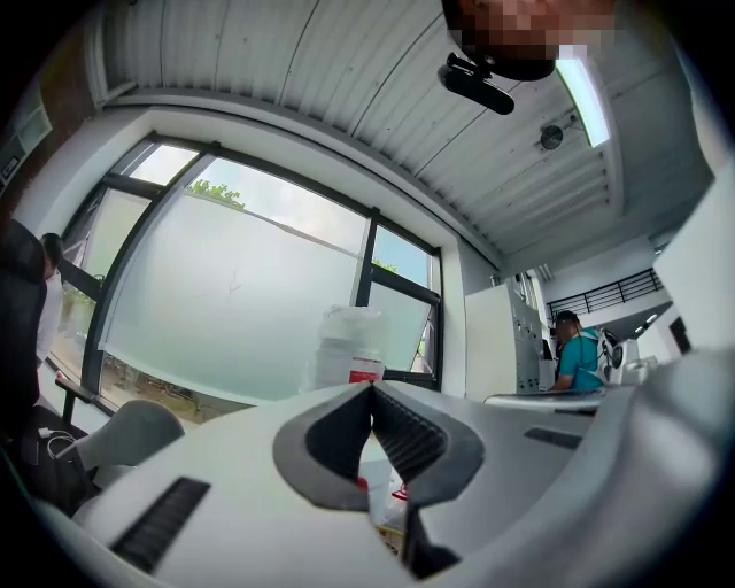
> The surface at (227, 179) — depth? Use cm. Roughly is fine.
Looks like 104 cm.
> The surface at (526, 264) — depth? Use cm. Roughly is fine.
Looks like 200 cm.
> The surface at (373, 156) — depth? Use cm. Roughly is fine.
Looks like 129 cm.
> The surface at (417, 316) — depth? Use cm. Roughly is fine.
Looks like 166 cm.
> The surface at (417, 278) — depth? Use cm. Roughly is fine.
Looks like 181 cm.
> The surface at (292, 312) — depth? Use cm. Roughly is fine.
Looks like 109 cm.
